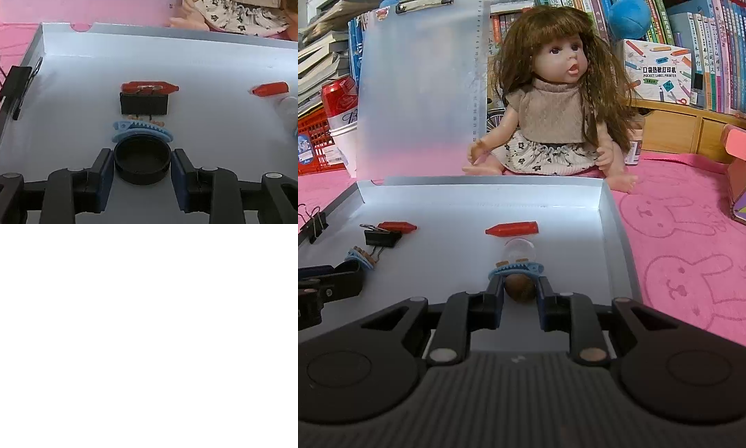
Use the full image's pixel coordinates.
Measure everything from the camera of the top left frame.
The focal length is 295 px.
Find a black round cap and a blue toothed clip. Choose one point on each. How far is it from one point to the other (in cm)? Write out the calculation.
Black round cap: pixel (142, 158), depth: about 17.0 cm
Blue toothed clip: pixel (142, 131), depth: about 18.5 cm
Difference across the image: about 1.4 cm
Depth difference = 18.5 - 17.0 = 1.5 cm
Total distance = sqrt(difference across the image^2 + depth difference^2) = sqrt(1.4^2 + 1.5^2) = 2.1 cm
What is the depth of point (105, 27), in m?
0.262
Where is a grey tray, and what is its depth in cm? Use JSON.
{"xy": [224, 42], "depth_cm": 27.8}
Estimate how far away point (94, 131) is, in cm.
19.5
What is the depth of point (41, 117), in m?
0.196
